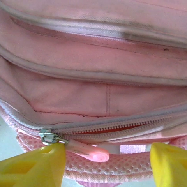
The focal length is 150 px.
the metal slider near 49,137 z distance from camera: 102 millimeters.
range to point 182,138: 112 millimeters.
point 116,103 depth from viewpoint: 120 millimeters.
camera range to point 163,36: 117 millimeters.
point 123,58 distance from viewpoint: 124 millimeters.
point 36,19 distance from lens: 113 millimeters.
